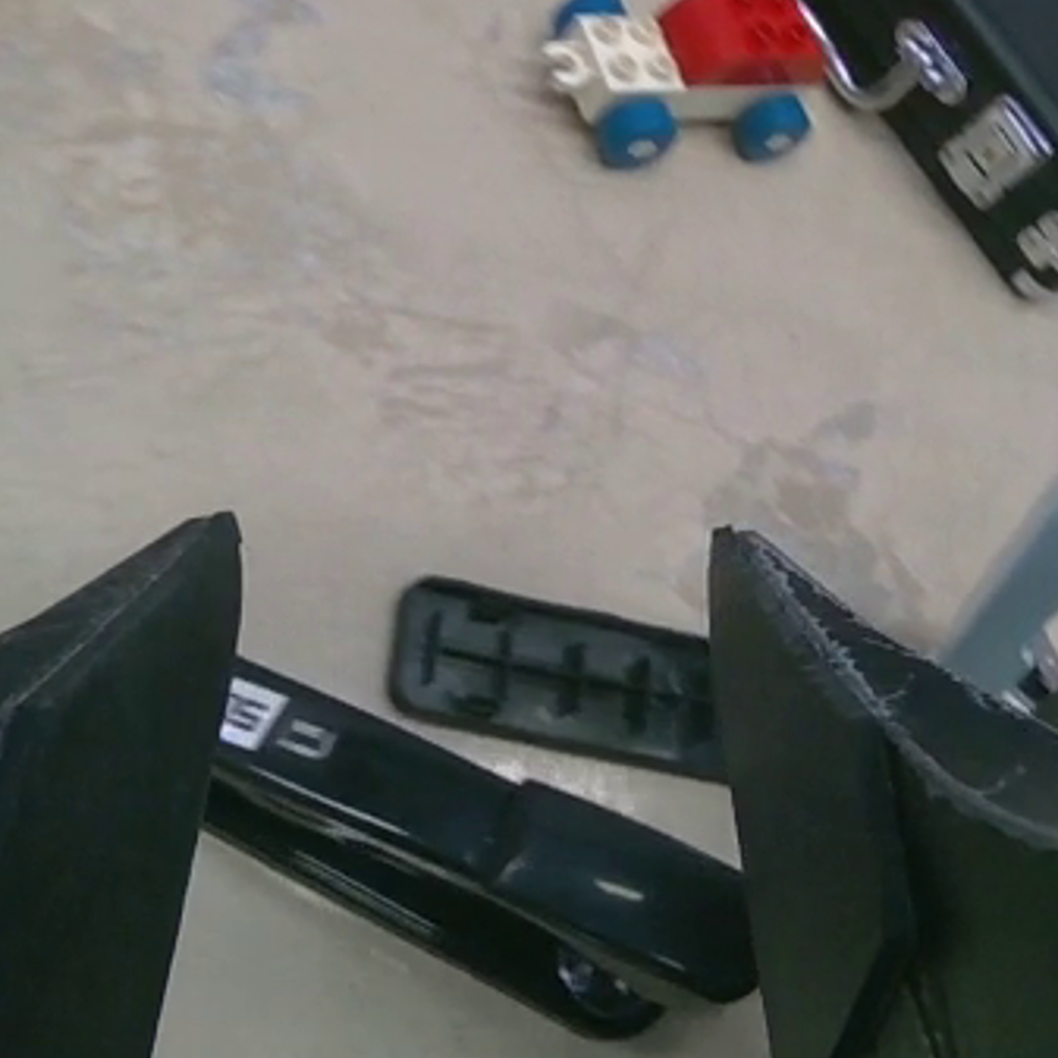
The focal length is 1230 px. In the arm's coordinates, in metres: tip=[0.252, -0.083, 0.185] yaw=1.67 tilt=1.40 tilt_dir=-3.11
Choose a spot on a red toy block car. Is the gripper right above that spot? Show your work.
Red toy block car: at (733, 36)
Where the gripper would land: (243, 779)
Error right in the image ≈ 0.135 m
Error up in the image ≈ 0.258 m
Image right, in the arm's axes = (cos(yaw), sin(yaw)) = (cos(1.67), sin(1.67)) = (-0.099, 0.995)
Image up, in the arm's axes = (-sin(yaw), cos(yaw)) = (-0.995, -0.099)
Move = error right * image right + error up * image up = 0.135 * (-0.099, 0.995) + 0.258 * (-0.995, -0.099) = (-0.270, 0.109) m
Target = tip + move = (0.252, -0.083) + (-0.270, 0.109) = (-0.018, 0.026) m
Distance to move = sqrt((-0.270)^2 + 0.109^2) = 0.291 m
Lined up (within 0.02 m)? 0.291 >= 0.02, so no
